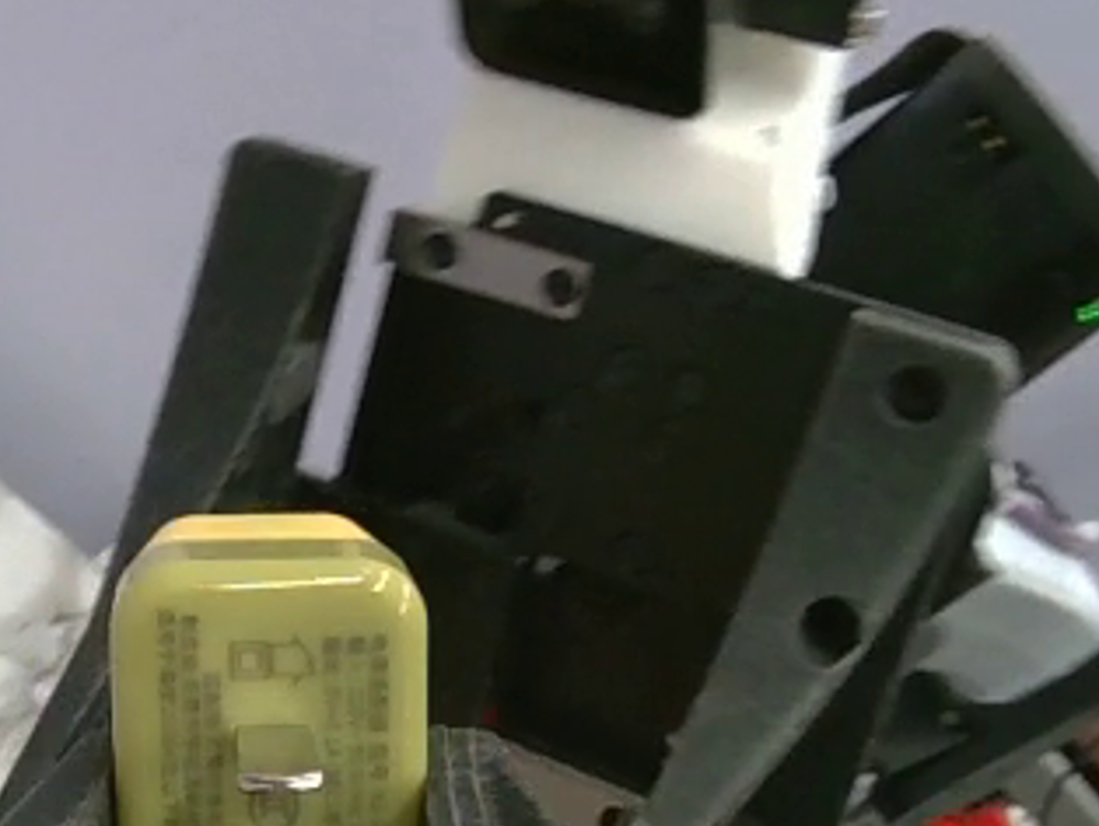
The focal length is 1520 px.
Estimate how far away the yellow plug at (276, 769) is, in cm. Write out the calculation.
Real size ≈ 2.6 cm
Edge pixels: (117, 775), (425, 765)
Size in pixels = √((425 − 117)² + (775 − 765)²) = 308 px
Depth = focal length × real size / size in pixels = 1520 × 2.6 / 308 = 12.8 cm
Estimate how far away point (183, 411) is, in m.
0.223
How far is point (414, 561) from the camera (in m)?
0.239
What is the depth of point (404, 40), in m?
0.695
